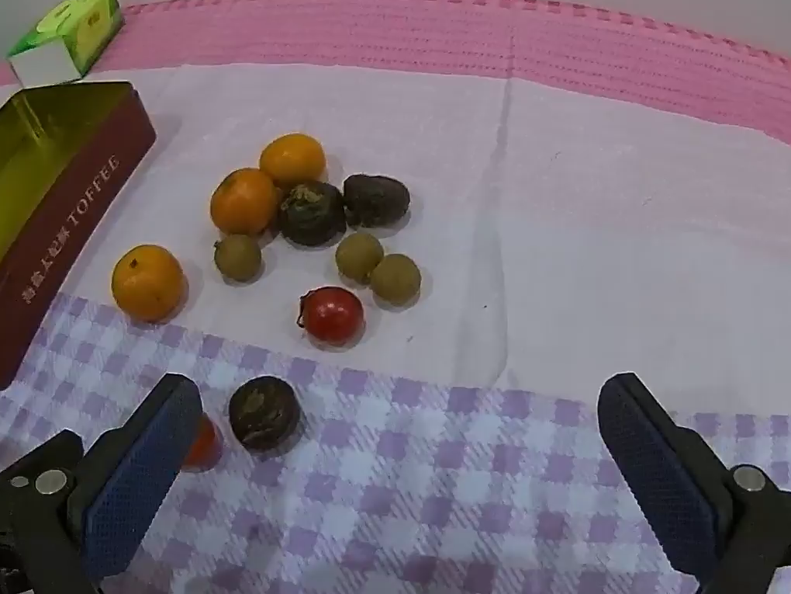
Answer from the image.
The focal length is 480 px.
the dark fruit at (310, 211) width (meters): 0.04
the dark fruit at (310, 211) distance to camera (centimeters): 25
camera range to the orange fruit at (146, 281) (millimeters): 223
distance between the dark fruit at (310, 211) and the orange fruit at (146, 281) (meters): 0.10
